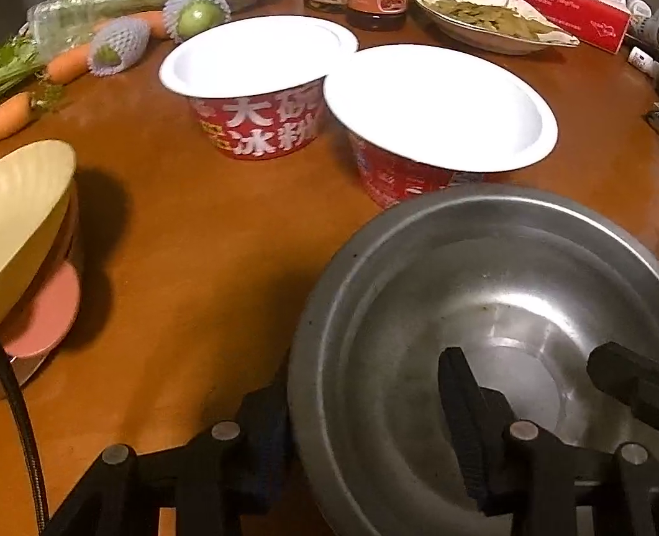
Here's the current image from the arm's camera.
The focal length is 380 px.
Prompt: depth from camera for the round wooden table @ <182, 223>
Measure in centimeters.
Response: Approx. 18 centimeters.

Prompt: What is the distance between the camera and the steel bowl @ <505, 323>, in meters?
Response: Approx. 0.14 meters.

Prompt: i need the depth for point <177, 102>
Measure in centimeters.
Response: Approx. 25 centimeters.

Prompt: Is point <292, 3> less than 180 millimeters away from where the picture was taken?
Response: No.

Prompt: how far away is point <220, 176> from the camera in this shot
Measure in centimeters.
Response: Approx. 20 centimeters.

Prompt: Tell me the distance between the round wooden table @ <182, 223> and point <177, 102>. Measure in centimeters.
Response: Approx. 12 centimeters.

